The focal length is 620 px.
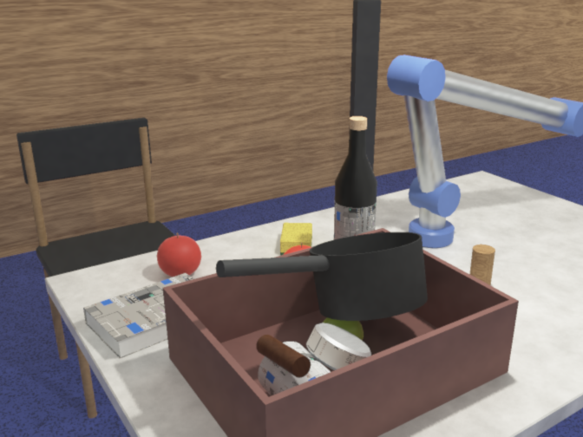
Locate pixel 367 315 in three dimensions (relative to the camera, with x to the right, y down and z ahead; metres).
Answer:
(0.106, 0.135, 0.863)

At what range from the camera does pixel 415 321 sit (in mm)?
1018

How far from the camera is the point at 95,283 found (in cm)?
116.0

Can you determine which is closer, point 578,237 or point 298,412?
point 298,412

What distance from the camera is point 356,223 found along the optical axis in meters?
1.100

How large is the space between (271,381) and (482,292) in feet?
1.093

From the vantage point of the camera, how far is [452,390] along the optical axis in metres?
0.832

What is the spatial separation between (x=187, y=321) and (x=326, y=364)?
0.190 metres

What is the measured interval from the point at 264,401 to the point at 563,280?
0.731 meters

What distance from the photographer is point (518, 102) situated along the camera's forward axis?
4.057 feet

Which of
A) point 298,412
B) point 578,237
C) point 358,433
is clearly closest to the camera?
point 298,412

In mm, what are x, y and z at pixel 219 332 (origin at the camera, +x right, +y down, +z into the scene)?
(-110, 175, 961)

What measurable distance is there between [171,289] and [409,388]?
355mm

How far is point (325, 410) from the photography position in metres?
0.709

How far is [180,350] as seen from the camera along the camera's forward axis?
0.881 meters

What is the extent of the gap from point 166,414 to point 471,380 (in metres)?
0.414

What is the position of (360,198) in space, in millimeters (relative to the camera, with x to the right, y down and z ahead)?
(121, -36, 1082)

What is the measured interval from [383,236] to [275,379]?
1.055 ft

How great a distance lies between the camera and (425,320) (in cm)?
101.9

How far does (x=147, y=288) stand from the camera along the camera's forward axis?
1076mm

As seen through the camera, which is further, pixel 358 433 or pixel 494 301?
pixel 494 301

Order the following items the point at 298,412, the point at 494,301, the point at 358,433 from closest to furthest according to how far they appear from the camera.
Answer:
the point at 298,412, the point at 358,433, the point at 494,301
